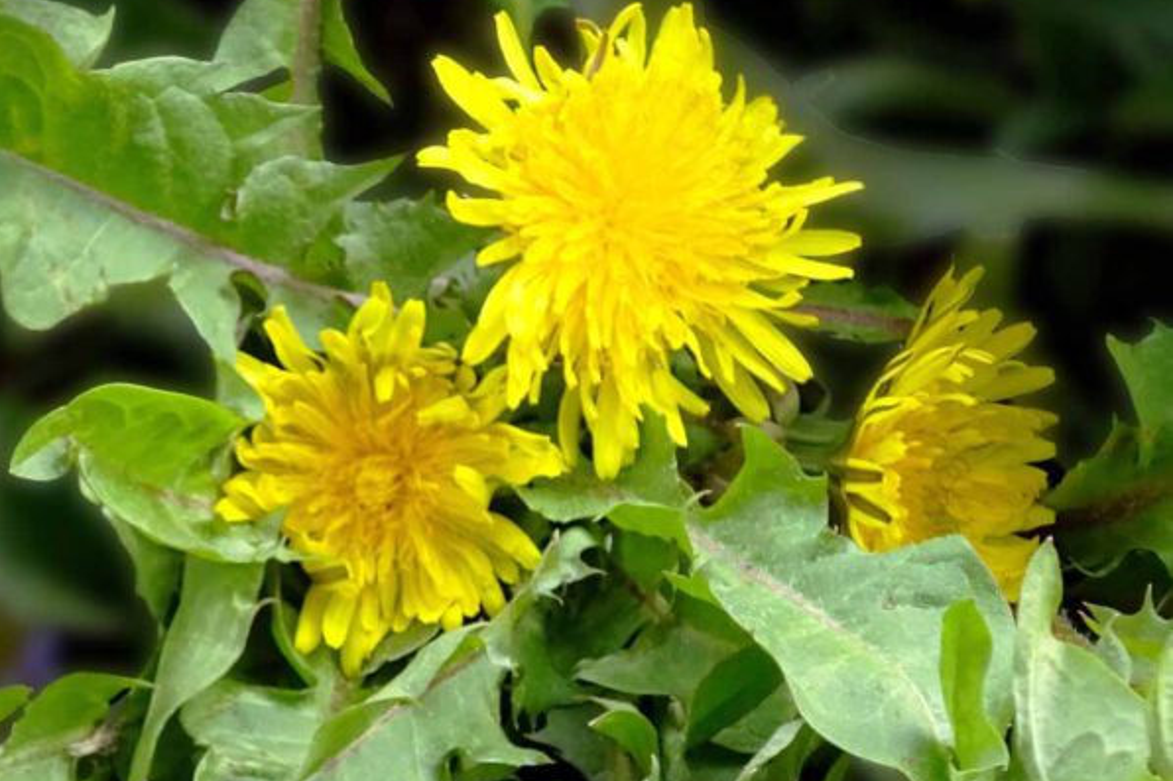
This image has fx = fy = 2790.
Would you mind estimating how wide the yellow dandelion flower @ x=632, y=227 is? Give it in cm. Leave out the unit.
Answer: 4.0
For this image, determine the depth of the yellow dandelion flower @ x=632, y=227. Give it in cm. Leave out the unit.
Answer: 25.2
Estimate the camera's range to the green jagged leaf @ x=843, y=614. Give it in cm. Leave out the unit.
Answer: 24.9
